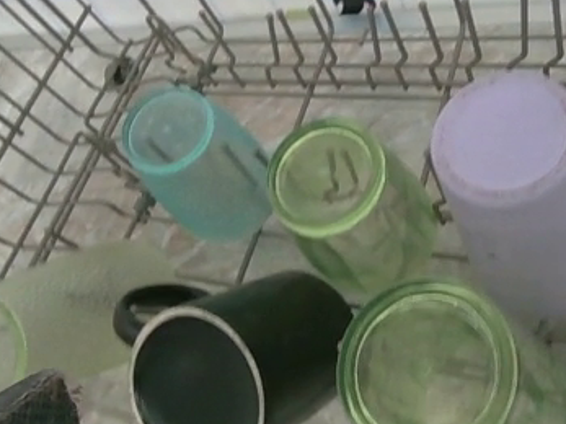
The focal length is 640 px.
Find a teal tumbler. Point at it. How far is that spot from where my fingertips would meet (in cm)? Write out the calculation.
Where the fingertips would meet: at (383, 405), depth ≈ 9.5 cm
Teal tumbler: at (198, 162), depth ≈ 35.4 cm
Ahead = object depth - fingertip depth = 35.4 - 9.5 = 25.9 cm
Right of the fingertips ≈ -9.7 cm
Down from the fingertips ≈ -4.0 cm
Straight-line distance = √(ahead² + right² + down²) = √(25.9² + (-9.7)² + (-4.0)²) = 27.9 cm
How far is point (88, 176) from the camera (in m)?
0.538
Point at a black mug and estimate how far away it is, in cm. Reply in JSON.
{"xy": [230, 371], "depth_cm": 28.7}
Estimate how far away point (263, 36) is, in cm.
59.1
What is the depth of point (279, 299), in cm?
32.7
